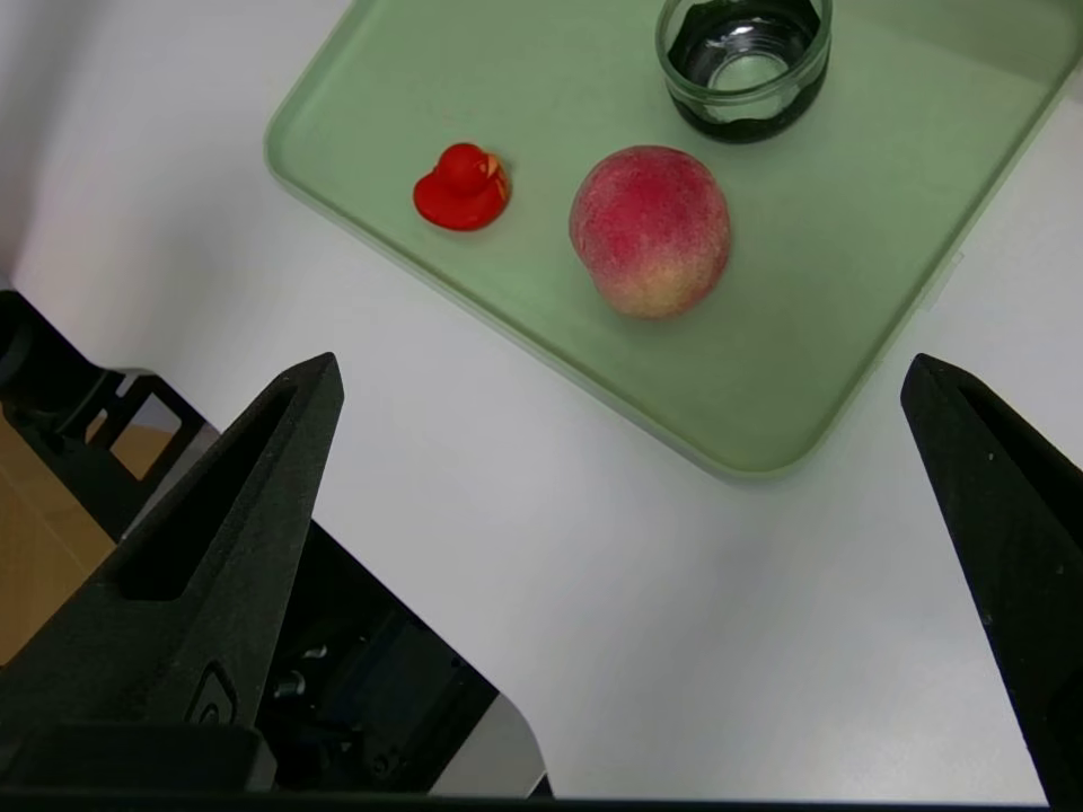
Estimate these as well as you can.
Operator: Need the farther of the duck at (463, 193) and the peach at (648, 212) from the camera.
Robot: the duck
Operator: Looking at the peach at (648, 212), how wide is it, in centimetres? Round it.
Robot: approximately 7cm
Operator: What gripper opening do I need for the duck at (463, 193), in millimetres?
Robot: approximately 41mm
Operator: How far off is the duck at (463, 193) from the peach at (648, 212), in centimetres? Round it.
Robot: approximately 12cm
